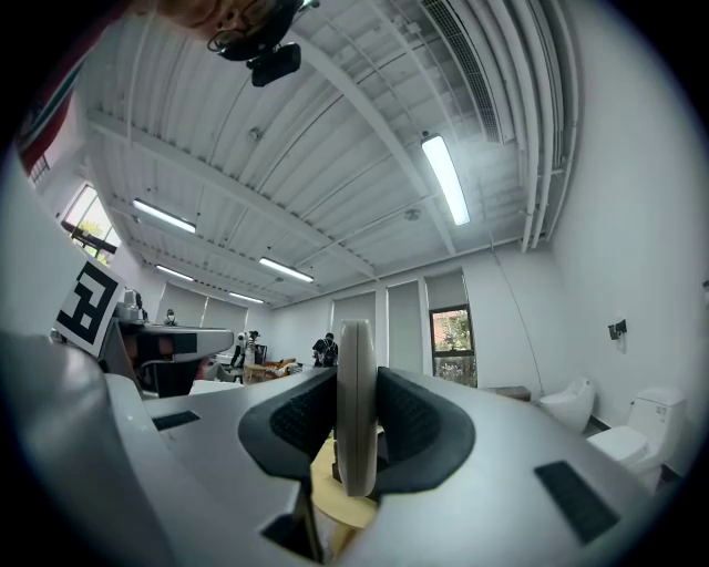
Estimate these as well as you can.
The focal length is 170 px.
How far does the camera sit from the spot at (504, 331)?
About 2.21m
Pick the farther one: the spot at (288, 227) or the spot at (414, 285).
The spot at (414, 285)
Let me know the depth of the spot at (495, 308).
About 2.40m
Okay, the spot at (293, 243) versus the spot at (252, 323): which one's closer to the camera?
The spot at (293, 243)
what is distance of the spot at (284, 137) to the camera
About 1.38m
